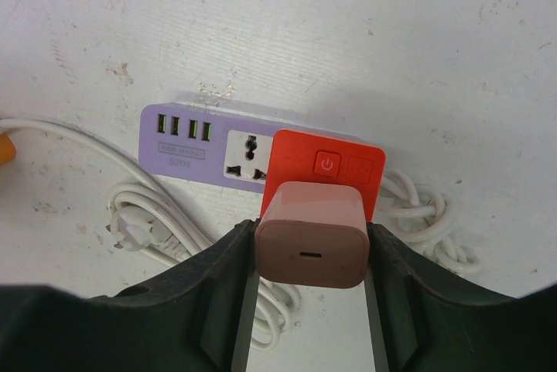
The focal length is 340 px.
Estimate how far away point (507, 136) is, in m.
0.259
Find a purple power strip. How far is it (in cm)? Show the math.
Position in the image: (175, 155)
Edges: (206, 183), (219, 111)
Span in pixels = √((219 − 206)² + (183 − 111)²) = 73 px
Actual span ≈ 5.1 cm
Depth = focal length × actual span / span in pixels = 340 × 5.1 / 73 = 23.8 cm
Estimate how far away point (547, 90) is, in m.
0.250
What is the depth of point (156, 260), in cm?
28.6
